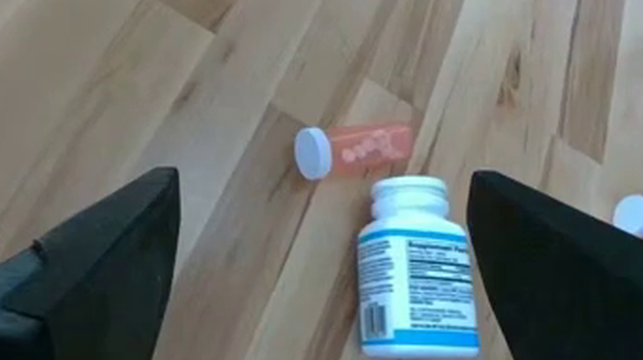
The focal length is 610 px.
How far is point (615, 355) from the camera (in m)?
0.07
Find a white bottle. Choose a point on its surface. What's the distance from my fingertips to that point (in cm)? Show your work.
Where the fingertips would meet: at (337, 200), depth ≈ 11.0 cm
White bottle: at (413, 255), depth ≈ 28.6 cm
Forward = object depth − fingertip depth = 28.6 − 11.0 = 17.6 cm
Right of the fingertips ≈ 5.2 cm
Down from the fingertips ≈ 5.7 cm
Distance = √(forward² + right² + down²) = √(17.6² + 5.2² + 5.7²) = 19.2 cm
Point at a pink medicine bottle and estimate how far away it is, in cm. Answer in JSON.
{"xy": [346, 151], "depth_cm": 33.2}
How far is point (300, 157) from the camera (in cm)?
32.1
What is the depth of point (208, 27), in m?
0.34
